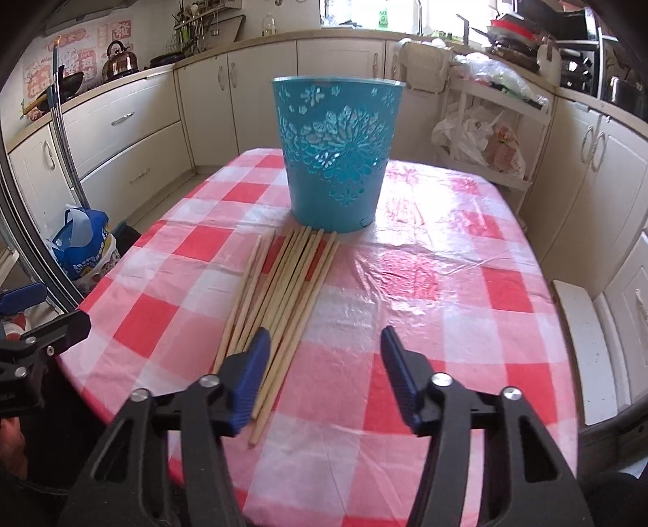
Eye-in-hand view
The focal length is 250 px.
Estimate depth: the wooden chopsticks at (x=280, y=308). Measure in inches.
7.7 inches

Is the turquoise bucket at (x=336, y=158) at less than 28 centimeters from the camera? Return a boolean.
true

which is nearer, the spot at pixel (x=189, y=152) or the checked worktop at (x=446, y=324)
the checked worktop at (x=446, y=324)

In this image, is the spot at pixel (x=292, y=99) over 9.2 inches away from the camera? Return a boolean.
false

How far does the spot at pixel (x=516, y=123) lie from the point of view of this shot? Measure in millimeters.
637 millimeters

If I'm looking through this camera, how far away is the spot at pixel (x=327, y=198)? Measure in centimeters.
23.6 centimeters

